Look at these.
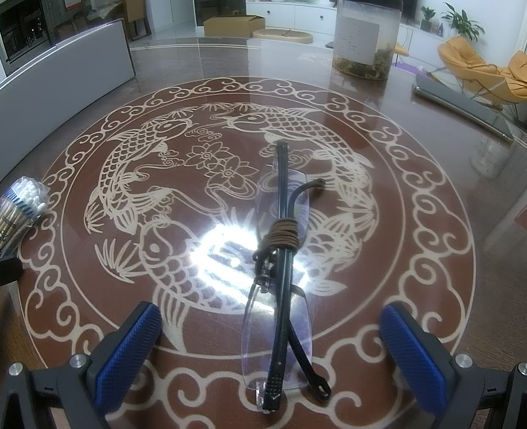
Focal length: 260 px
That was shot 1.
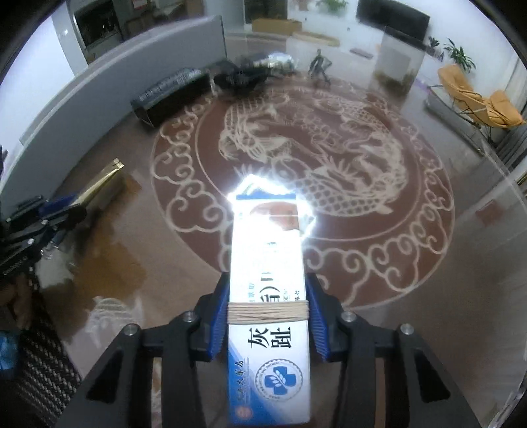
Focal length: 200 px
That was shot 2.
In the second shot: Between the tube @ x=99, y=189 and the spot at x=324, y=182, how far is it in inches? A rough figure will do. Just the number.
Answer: 8
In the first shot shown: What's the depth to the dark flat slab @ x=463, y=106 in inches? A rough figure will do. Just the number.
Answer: 10
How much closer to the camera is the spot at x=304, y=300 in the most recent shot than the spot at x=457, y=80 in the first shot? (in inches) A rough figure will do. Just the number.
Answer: 43
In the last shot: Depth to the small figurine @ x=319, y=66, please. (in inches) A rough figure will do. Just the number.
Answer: 9
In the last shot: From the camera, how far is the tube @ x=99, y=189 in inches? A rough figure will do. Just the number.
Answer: 5
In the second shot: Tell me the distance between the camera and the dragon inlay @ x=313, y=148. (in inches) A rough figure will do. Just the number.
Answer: 7
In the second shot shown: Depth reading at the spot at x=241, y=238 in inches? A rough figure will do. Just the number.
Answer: 5
